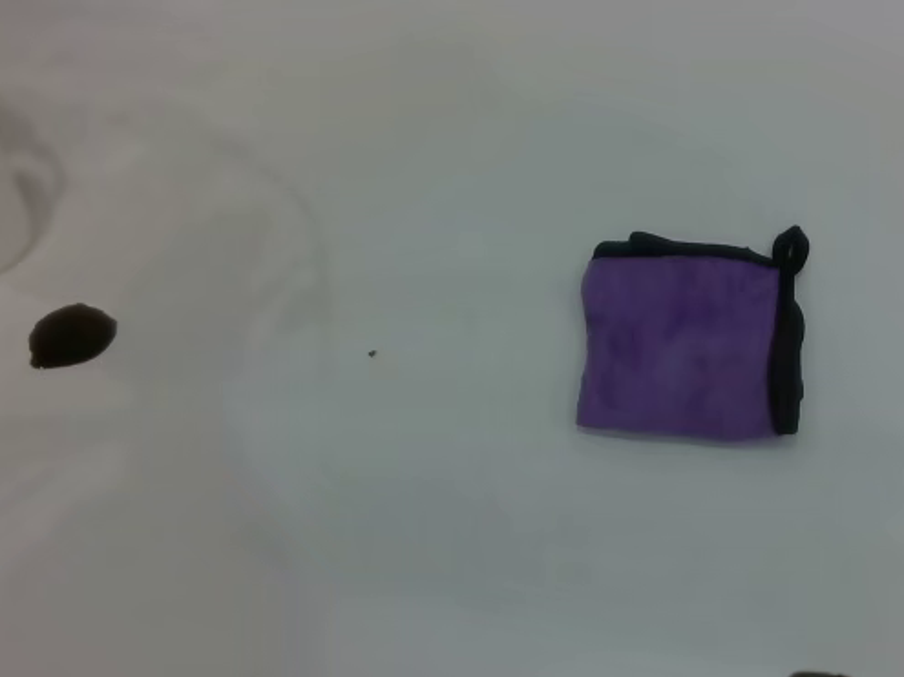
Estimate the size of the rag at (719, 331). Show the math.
Physical size: about 11.3 cm
Edge pixels: (585, 327), (804, 335)
Size in the image = sqrt((804 - 585)^2 + (335 - 327)^2) = 219 px
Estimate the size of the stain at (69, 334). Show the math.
Physical size: about 4.7 cm
Edge pixels: (28, 342), (116, 327)
Size in the image = sqrt((116 - 28)^2 + (342 - 327)^2) = 89 px
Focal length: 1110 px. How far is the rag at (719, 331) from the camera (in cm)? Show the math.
Depth = focal length * physical size / size in the image = 1110 * 11.3 / 219 = 57.3 cm
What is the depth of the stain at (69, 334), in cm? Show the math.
Depth = focal length * physical size / size in the image = 1110 * 4.7 / 89 = 58.6 cm
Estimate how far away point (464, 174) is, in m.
0.655
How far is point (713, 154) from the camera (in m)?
0.654
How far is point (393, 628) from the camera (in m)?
0.505
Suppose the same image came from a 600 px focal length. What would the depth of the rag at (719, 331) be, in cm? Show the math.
Depth = focal length * physical size / size in the image = 600 * 11.3 / 219 = 31.0 cm
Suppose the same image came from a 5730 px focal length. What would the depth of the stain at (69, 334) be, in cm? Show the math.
Depth = focal length * physical size / size in the image = 5730 * 4.7 / 89 = 302.6 cm
